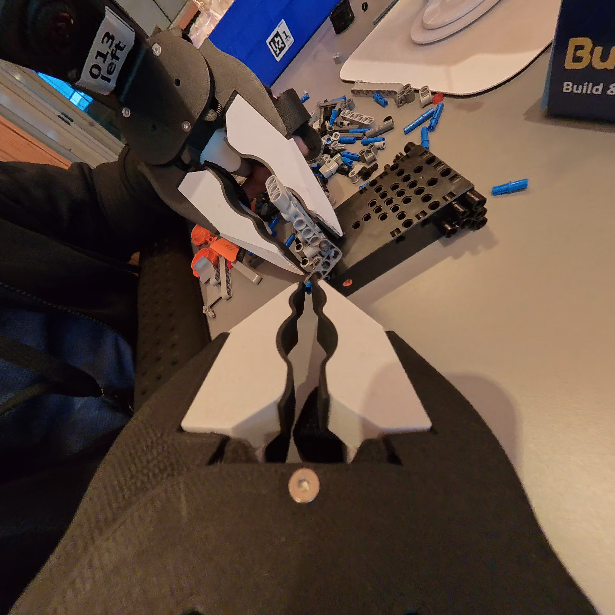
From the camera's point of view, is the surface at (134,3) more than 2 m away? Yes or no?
yes
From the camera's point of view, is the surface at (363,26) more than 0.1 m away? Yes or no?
yes
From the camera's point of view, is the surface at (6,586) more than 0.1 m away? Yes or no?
yes
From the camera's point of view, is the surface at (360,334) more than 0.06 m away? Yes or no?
yes
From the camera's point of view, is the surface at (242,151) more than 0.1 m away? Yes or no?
yes
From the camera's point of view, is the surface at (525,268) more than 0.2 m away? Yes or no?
no
